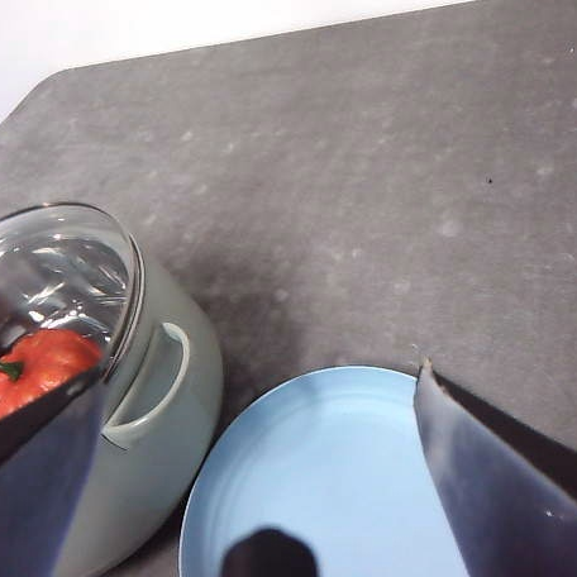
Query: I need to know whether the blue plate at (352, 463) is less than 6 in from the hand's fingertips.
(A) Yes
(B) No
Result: B
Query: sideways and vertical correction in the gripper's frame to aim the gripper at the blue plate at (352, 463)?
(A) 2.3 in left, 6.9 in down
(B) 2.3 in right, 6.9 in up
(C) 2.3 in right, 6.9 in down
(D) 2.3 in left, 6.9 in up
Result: C
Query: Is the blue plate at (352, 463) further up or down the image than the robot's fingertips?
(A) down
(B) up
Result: A
